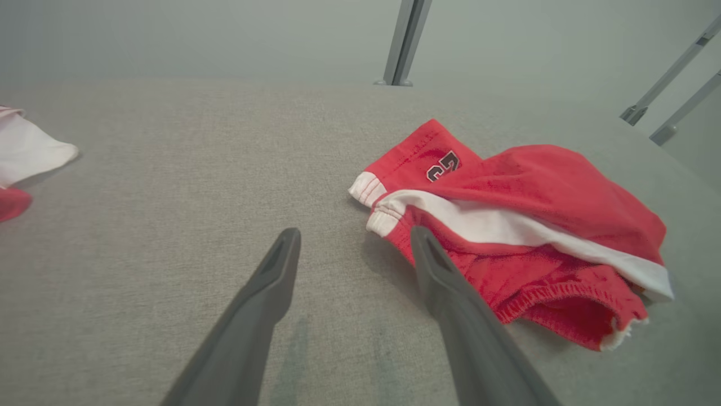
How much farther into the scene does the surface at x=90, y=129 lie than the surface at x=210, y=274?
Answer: 63 millimetres
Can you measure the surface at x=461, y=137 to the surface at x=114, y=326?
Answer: 357 millimetres
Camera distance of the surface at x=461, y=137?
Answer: 336 millimetres
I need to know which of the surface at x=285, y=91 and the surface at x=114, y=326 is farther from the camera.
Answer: the surface at x=285, y=91
